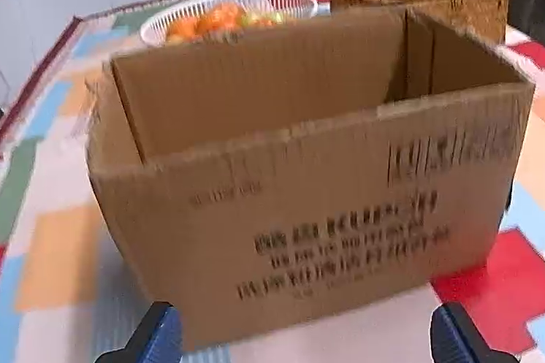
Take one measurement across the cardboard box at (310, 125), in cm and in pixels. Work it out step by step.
Real span ≈ 20.0 cm
Edges: (286, 24), (353, 306)
Span in pixels = √((353 − 286)² + (306 − 24)²) = 290 px
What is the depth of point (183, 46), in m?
0.291
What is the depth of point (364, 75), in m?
0.346
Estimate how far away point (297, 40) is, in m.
0.312
